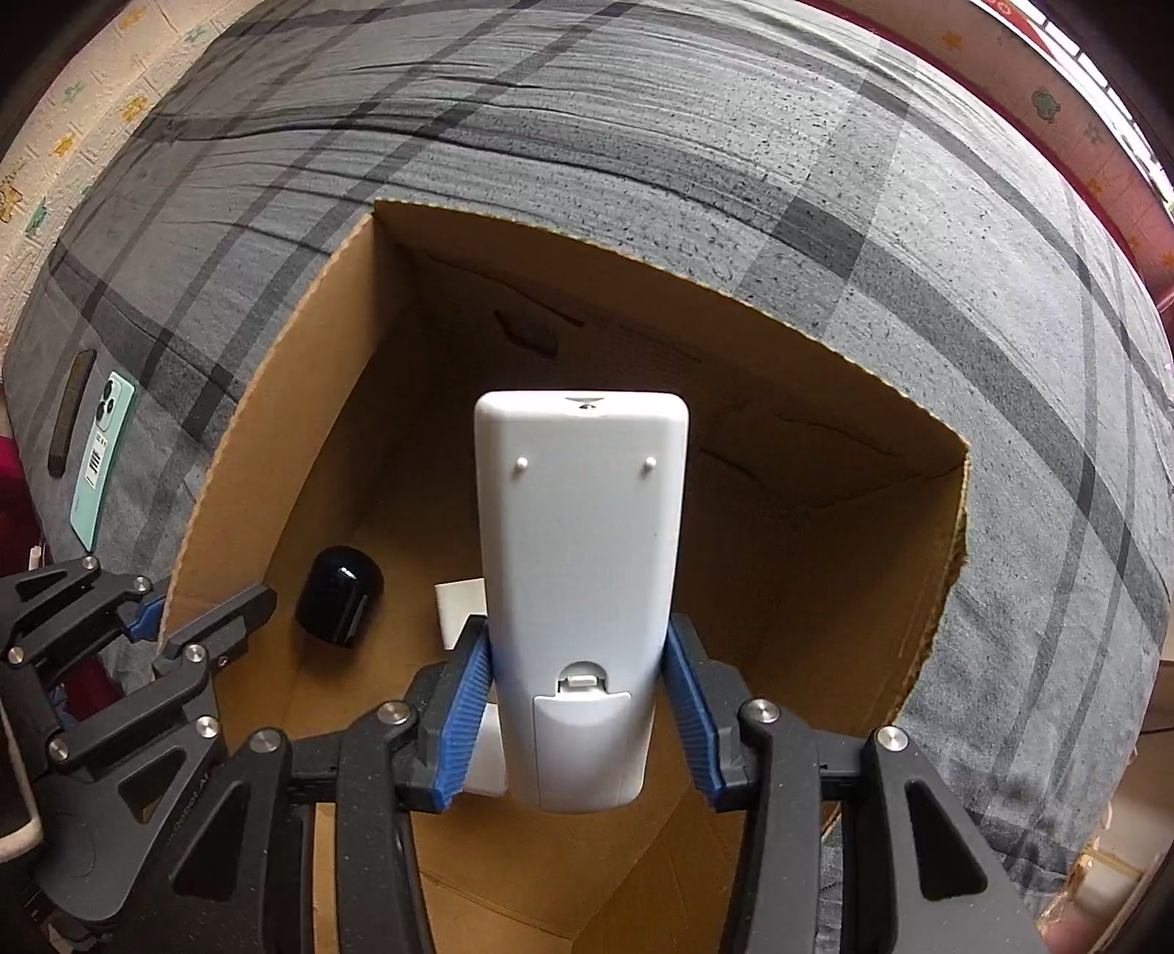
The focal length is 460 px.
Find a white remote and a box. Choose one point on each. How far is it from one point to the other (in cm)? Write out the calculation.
White remote: pixel (580, 475), depth ≈ 9.2 cm
Box: pixel (825, 518), depth ≈ 18.7 cm
Gap in the image plane ≈ 11.4 cm
Depth gap = 18.7 - 9.2 = 9.5 cm
Straight-line distance = sqrt(gap in the image plane^2 + depth gap^2) = sqrt(11.4^2 + 9.5^2) = 14.8 cm
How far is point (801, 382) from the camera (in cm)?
11.8
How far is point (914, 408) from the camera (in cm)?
9.8
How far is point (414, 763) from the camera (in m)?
0.069
